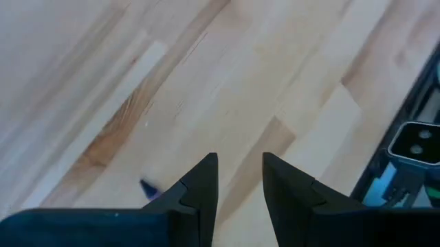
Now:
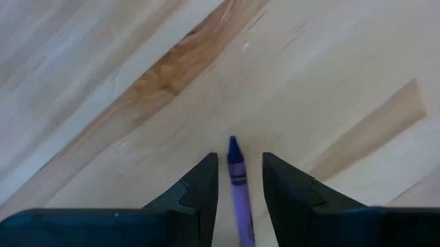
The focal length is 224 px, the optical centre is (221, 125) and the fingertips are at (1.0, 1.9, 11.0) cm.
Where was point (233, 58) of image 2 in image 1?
[140, 134]
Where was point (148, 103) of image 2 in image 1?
[84, 178]
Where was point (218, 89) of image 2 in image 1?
[134, 156]
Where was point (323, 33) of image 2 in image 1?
[198, 104]
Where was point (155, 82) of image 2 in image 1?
[87, 163]
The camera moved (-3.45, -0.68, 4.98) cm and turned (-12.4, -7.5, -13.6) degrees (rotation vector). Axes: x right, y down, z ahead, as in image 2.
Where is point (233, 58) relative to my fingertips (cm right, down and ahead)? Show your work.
In image 1: (140, 134)
Lens distortion: small
Corrected for the turn = (140, 134) rotated by (12.4, 7.5, 13.6) degrees = (176, 70)
Parallax in x = 176 - 233 = -57 px
Pixels from centre = 176 - 221 = -45 px
Depth = (focal length · move right - pixels from centre · move ahead) / parallax = (224 · (-3.45) - (-45) · 4.98) / (-57) = (-772.8 - (-224.1)) / (-57) = -548.7 / (-57) = 9.6 cm
Right of the camera = (x - centre x) · depth / focal length = (233 - 221) · 9.6 / 224 = 0.5 cm
Down from the camera = (y - centre y) · depth / focal length = (58 - 125) · 9.6 / 224 = -2.9 cm
Offset = (right, down, depth) - fingertips = (0.5, -2.9, 9.6) - (1.0, 1.9, 11.0) = (-0.5, -4.8, -1.4) cm
Between the fingers? no
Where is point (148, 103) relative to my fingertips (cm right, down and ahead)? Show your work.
In image 1: (84, 178)
Lens distortion: small, but the shift is too small to rely on once the turn is undone
Depth by eye ≈ 9.2 cm
Right of the camera = (x - centre x) · depth / focal length = (148 - 221) · 9.2 / 224 = -3.0 cm
Down from the camera = (y - centre y) · depth / focal length = (103 - 125) · 9.2 / 224 = -0.9 cm
Offset = (right, down, depth) - fingertips = (-3.0, -0.9, 9.2) - (1.0, 1.9, 11.0) = (-4.0, -2.8, -1.8) cm
Between the fingers? no
